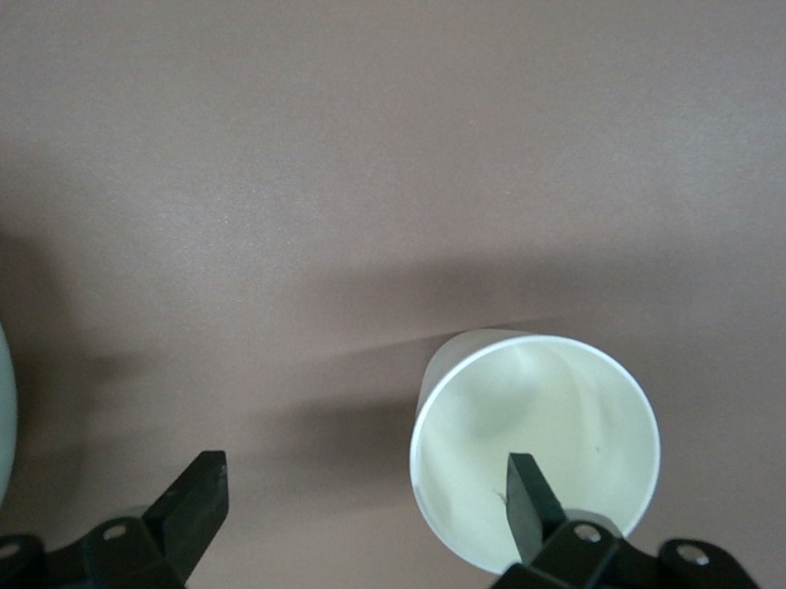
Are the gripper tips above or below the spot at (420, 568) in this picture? Above
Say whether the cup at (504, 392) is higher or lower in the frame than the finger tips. Higher
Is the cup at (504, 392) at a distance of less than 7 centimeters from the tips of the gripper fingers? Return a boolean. False
